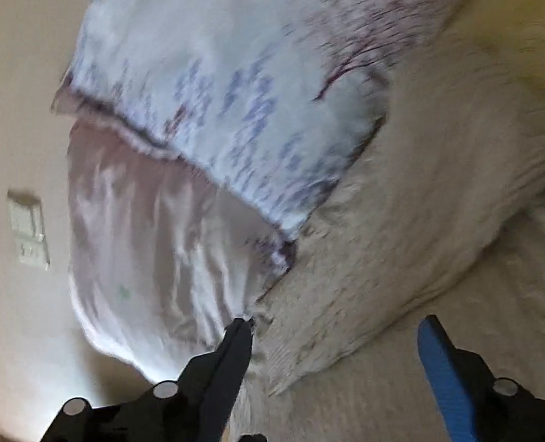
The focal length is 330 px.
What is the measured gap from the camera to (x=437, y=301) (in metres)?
0.169

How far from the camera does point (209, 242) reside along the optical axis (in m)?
0.402

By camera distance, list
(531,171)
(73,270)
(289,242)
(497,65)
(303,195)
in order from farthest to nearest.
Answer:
1. (73,270)
2. (289,242)
3. (303,195)
4. (497,65)
5. (531,171)

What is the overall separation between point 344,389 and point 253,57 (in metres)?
0.268

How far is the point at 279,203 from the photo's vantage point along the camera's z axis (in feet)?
1.052

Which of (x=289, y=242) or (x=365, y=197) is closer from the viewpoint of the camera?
(x=365, y=197)

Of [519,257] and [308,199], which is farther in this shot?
[308,199]

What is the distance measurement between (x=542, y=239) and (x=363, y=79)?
0.172 metres

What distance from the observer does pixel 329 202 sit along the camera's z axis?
0.979ft

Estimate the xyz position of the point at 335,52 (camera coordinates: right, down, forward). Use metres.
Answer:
(0.041, -0.125, 0.219)

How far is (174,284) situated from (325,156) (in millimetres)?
281

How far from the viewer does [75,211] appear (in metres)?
0.409

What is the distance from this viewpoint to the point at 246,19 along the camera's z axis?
0.222 meters

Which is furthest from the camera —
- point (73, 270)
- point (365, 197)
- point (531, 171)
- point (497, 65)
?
point (73, 270)

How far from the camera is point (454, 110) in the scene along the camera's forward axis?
0.179m

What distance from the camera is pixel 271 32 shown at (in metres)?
0.222

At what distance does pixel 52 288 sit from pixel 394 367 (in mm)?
758

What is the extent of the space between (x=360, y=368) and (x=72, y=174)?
0.415 metres

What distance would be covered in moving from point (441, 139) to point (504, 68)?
6.3 cm

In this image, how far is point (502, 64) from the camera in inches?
5.84

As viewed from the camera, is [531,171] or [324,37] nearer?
[531,171]

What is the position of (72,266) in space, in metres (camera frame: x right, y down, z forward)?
(-0.318, 0.065, 0.452)

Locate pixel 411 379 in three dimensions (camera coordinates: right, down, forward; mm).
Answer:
(78, 93, 165)
